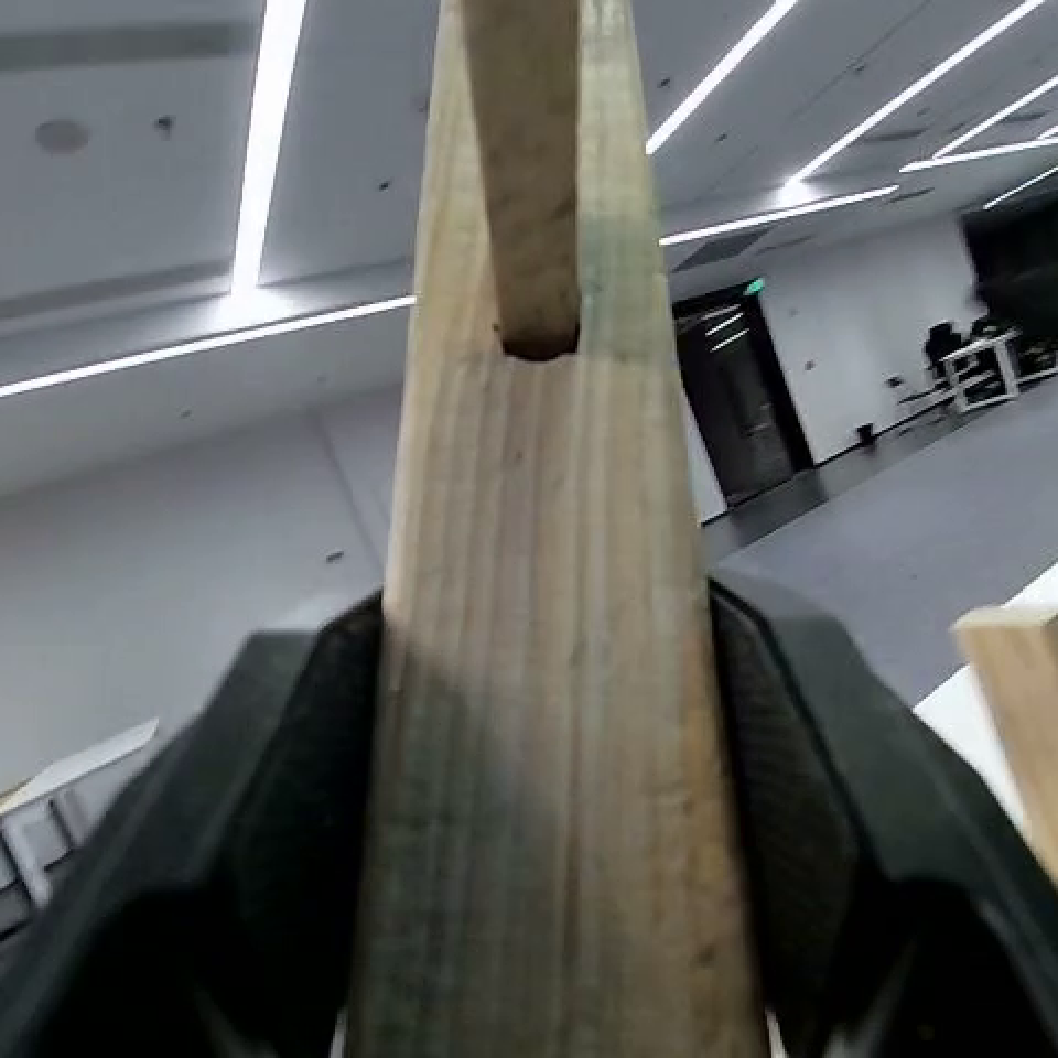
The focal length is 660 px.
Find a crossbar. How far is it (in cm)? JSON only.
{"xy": [521, 157], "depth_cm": 7.7}
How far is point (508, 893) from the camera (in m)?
0.066
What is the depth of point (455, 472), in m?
0.088
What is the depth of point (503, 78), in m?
0.071
